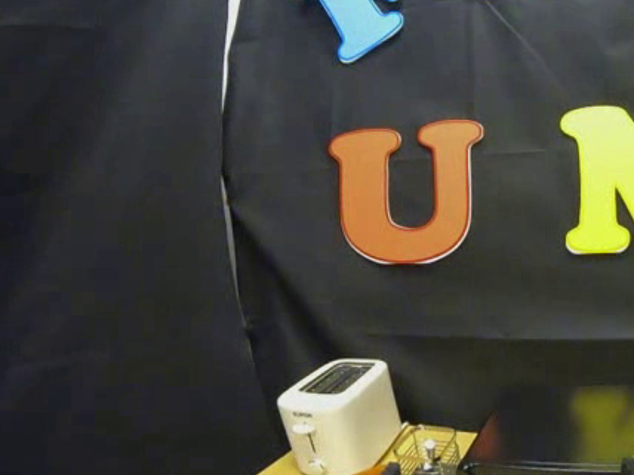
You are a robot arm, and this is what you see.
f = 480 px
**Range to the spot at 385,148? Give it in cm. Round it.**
89cm.

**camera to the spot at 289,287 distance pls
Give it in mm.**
1000mm.

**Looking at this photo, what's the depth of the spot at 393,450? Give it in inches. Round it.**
28in.

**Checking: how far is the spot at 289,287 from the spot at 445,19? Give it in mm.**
696mm.

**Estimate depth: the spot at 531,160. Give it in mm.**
749mm.

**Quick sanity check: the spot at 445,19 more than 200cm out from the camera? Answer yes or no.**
No.

